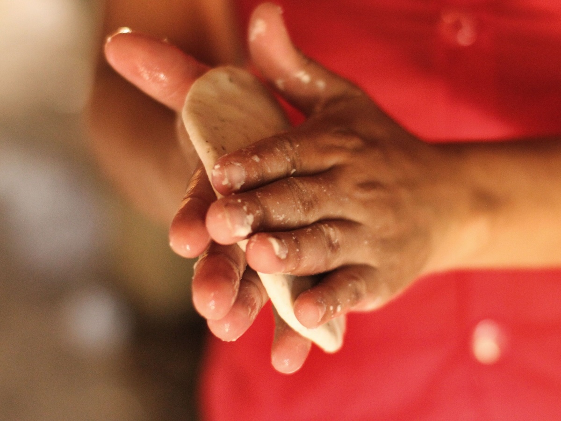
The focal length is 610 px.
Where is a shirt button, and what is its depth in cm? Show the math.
Position in the image: (488, 342)
Edge pixels: (487, 364), (488, 319)
Size in pixels = √((488 − 487)² + (364 − 319)²) = 45 px
Real size ≈ 2.4 cm
Depth = focal length × real size / size in pixels = 610 × 2.4 / 45 = 32.5 cm
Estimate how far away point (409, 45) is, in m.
0.317
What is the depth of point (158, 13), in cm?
32.9
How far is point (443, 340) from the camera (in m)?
0.329
